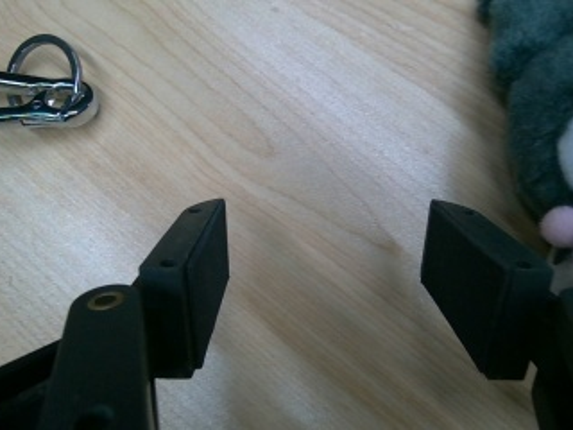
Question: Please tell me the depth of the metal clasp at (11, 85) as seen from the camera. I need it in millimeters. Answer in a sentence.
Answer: The metal clasp at (11, 85) lies at roughly 125 millimeters from the camera.

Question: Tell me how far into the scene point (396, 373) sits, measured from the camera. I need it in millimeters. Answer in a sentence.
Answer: The camera is separated from point (396, 373) by 112 millimeters.

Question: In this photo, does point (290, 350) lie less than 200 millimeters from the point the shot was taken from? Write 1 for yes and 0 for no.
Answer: 1

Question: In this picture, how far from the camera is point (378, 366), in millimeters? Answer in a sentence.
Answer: The camera is separated from point (378, 366) by 112 millimeters.

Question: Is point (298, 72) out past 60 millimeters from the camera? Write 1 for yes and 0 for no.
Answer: 1

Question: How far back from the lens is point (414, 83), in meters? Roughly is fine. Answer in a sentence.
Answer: The z-distance from the camera to point (414, 83) is 0.13 meters.

